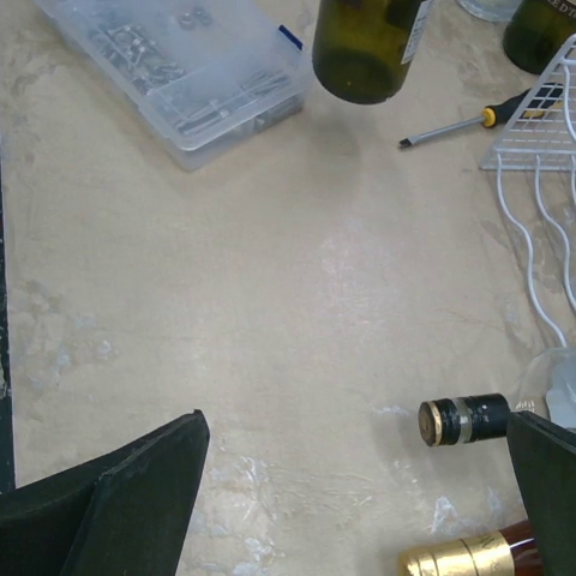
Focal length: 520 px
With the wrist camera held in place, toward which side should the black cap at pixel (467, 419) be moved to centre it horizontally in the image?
Left.

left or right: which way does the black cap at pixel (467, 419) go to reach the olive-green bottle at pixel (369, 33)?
Left.

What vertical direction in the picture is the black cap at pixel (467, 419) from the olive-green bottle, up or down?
Down.

